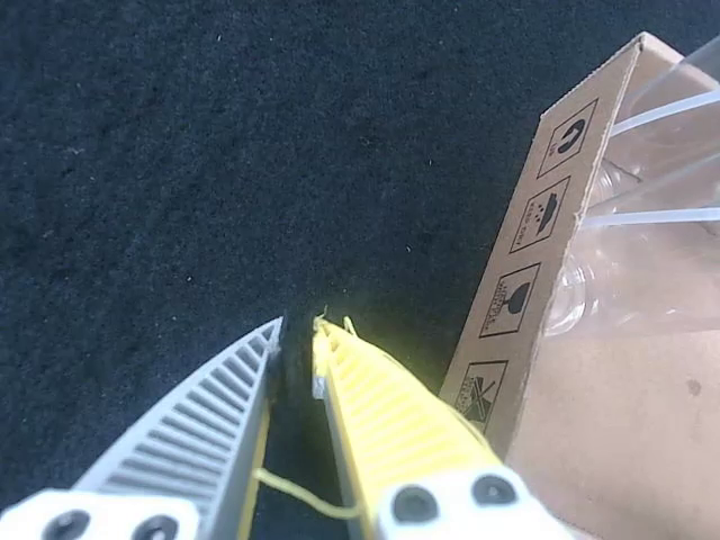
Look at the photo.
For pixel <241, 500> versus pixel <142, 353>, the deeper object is pixel <142, 353>.
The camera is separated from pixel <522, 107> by 7.9 in.
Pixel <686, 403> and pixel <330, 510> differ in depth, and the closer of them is pixel <330, 510>.
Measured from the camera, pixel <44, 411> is 5.5 in away.
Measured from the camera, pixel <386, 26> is 7.5 in away.
